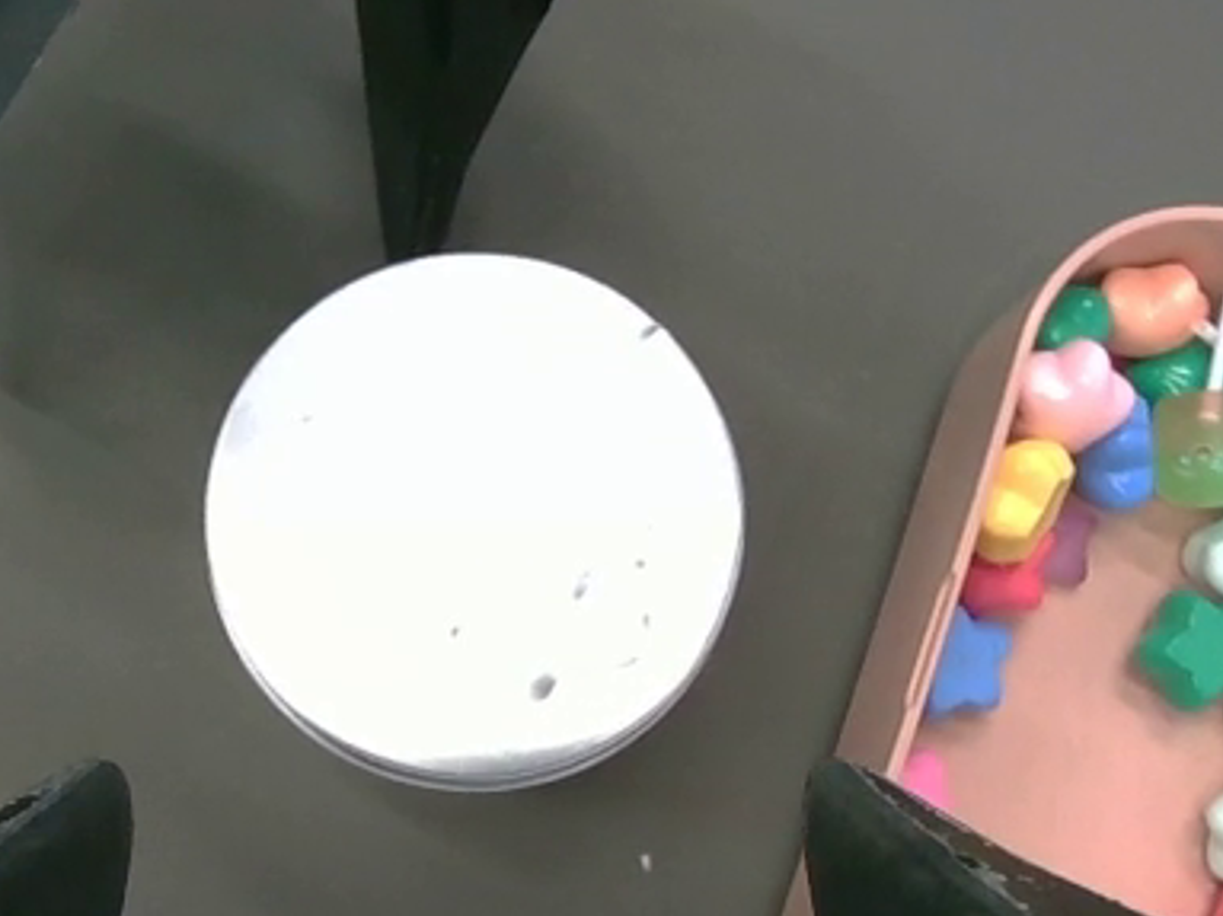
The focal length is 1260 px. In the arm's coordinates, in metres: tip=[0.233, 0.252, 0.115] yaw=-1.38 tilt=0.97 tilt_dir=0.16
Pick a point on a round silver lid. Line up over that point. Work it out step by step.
Round silver lid: at (477, 486)
Going straight down, the gripper lands at: (453, 799)
Offset right in the image ≈ 0.003 m
Offset up in the image ≈ 0.046 m
Image right, in the arm's axes = (cos(yaw), sin(yaw)) = (cos(-1.38), sin(-1.38)) = (0.190, -0.982)
Image up, in the arm's axes = (-sin(yaw), cos(yaw)) = (0.982, 0.190)
Move = offset right · image right + offset up · image up = 0.003 · (0.190, -0.982) + 0.046 · (0.982, 0.190) = (0.046, 0.006) m
Goal = tip + move = (0.233, 0.252) + (0.046, 0.006) = (0.279, 0.258) m
Distance to move = √(0.046² + 0.006²) = 0.046 m
Lined up before moving (within 0.02 m)? 0.046 ≥ 0.02, so no
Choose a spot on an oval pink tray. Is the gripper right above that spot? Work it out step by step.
Oval pink tray: at (1087, 773)
Going straight down, the gripper lands at: (453, 799)
Offset right in the image ≈ 0.129 m
Offset up in the image ≈ 0.004 m
Image right, in the arm's axes = (cos(yaw), sin(yaw)) = (cos(-1.38), sin(-1.38)) = (0.190, -0.982)
Image up, in the arm's axes = (-sin(yaw), cos(yaw)) = (0.982, 0.190)
Move = offset right · image right + offset up · image up = 0.129 · (0.190, -0.982) + 0.004 · (0.982, 0.190) = (0.028, -0.126) m
Goal = tip + move = (0.233, 0.252) + (0.028, -0.126) = (0.261, 0.126) m
Distance to move = √(0.028² + (-0.126)²) = 0.129 m
Lined up (within 0.02 m)? 0.129 ≥ 0.02, so no
